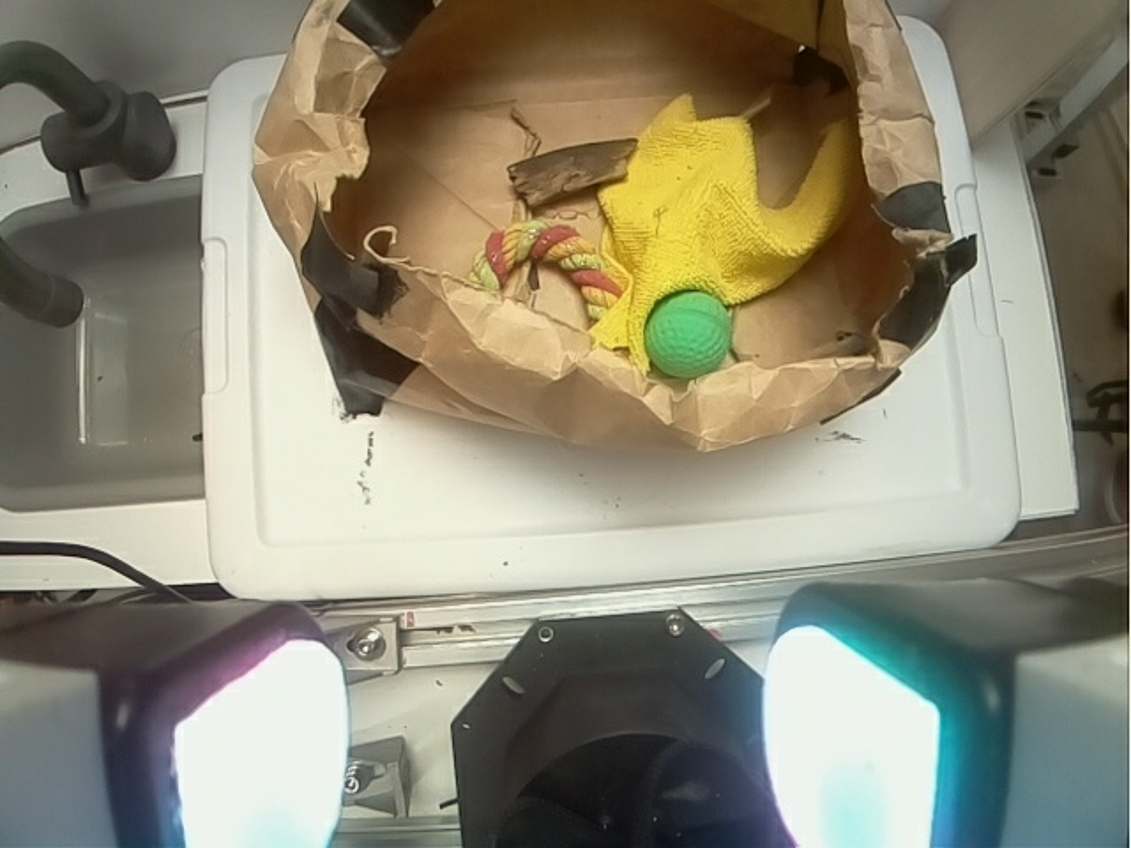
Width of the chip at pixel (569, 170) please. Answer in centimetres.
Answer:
2.1 centimetres
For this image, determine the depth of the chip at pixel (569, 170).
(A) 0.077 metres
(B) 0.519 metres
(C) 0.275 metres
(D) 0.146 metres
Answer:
C
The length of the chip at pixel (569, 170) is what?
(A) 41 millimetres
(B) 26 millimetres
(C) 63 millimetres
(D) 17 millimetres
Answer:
C
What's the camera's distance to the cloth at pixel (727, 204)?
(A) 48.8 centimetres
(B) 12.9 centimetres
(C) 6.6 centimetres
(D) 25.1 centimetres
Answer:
D
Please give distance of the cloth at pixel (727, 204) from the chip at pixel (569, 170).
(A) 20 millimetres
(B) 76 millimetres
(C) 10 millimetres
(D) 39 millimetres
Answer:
B
